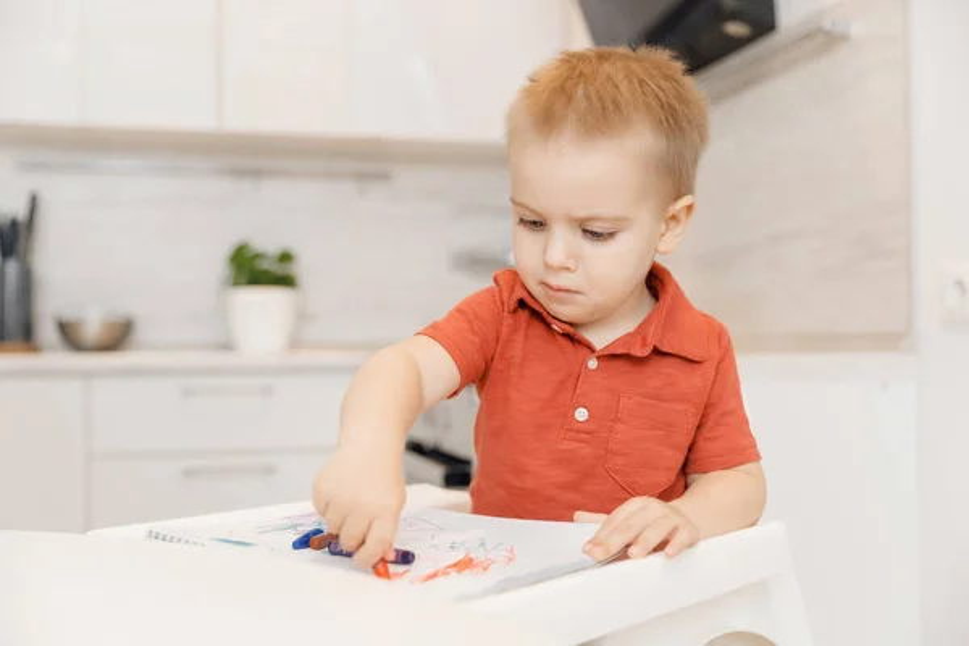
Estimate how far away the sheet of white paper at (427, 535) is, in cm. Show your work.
Edge pixels: (165, 526), (592, 569)
Real size ≈ 27.5 cm
Apparent size = √((592 - 165)² + (569 - 526)²) = 429 px
Focal length ≈ 980 px
Depth = focal length · real size / apparent size = 980 · 27.5 / 429 = 62.8 cm
